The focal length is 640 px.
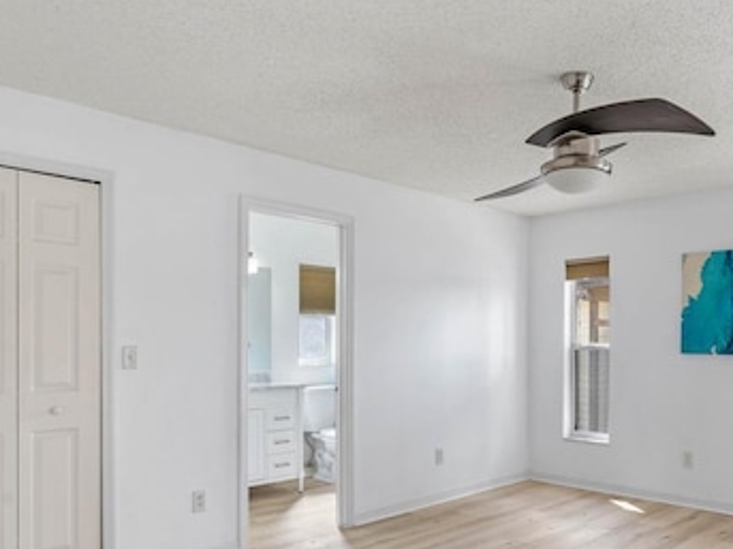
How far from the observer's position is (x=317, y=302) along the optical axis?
6.75 meters

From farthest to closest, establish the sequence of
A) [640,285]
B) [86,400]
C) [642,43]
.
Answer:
[640,285]
[86,400]
[642,43]

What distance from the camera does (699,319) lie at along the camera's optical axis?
4618mm

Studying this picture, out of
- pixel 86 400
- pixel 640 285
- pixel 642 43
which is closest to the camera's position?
pixel 642 43

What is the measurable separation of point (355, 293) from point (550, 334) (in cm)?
213

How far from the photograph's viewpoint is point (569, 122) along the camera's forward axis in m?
2.60

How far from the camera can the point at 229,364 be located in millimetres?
4004

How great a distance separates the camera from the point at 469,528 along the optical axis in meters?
4.27

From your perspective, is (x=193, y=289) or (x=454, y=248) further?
(x=454, y=248)

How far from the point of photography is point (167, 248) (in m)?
3.86

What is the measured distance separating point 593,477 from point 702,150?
9.65 feet

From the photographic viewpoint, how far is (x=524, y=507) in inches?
187

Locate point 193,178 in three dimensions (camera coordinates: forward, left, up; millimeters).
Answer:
(4011, 974, 537)

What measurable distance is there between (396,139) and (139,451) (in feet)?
7.50

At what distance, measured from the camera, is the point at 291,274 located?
6611 mm

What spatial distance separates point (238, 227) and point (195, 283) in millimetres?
450

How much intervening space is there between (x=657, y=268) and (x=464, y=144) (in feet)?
7.18

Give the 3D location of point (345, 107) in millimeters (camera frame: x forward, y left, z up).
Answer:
(3467, 85, 843)

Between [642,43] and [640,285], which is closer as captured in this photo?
[642,43]

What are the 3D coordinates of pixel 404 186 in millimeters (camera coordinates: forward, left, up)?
(5063, -324, 662)

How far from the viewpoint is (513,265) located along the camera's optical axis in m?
5.90

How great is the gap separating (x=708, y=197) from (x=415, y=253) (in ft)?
7.60

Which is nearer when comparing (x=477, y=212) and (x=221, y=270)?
(x=221, y=270)
